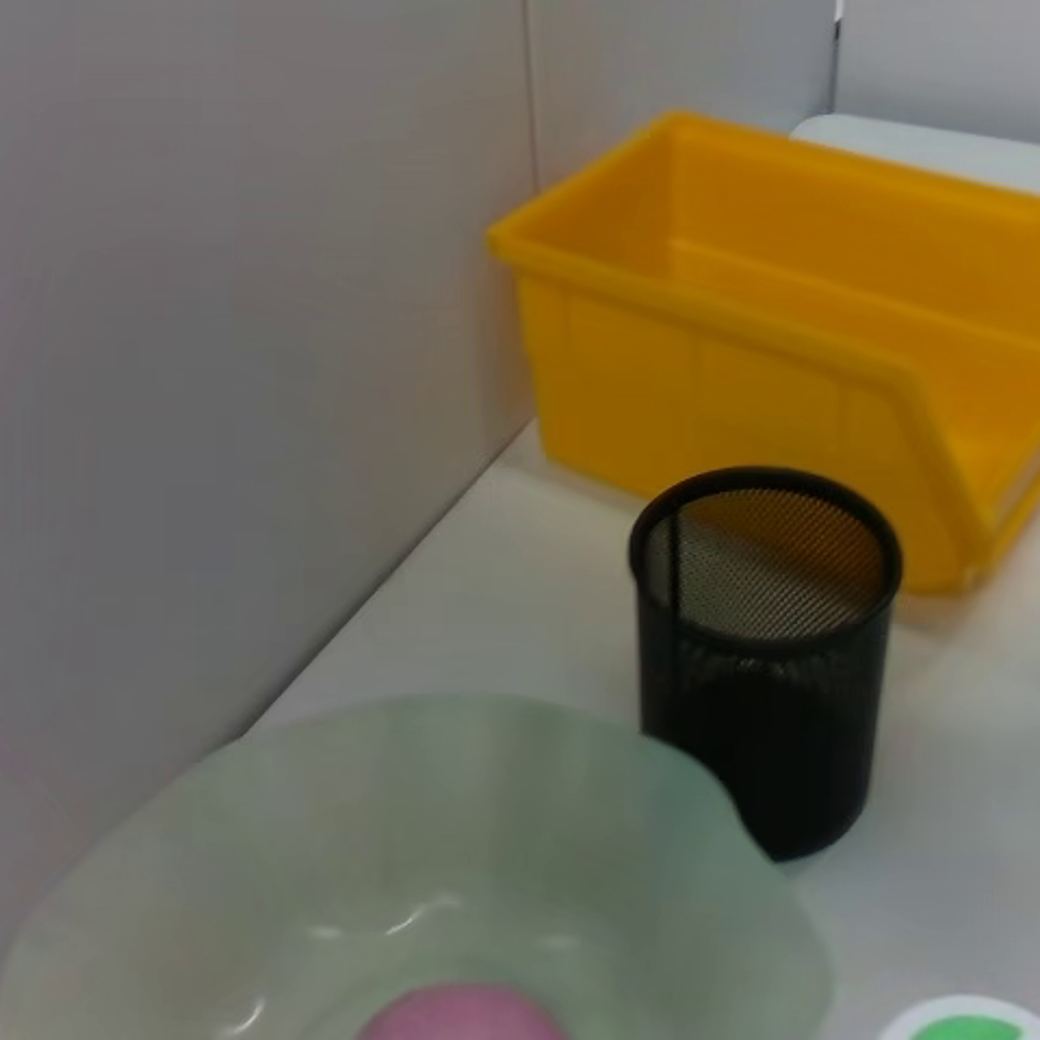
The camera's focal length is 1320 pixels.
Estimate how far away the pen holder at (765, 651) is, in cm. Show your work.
Actual span ~ 7.4 cm
Edges: (640, 665), (882, 665)
Span in pixels = 882 - 640 = 242 px
Depth = focal length * actual span / span in pixels = 1320 * 7.4 / 242 = 40.4 cm
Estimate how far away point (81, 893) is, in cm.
36.3
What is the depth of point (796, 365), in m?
0.48
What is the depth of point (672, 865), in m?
0.39
